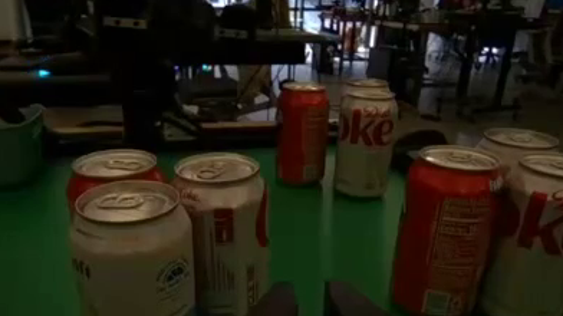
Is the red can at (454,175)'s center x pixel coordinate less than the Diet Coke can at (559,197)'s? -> Yes
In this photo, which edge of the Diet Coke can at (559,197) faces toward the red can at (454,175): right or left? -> Left
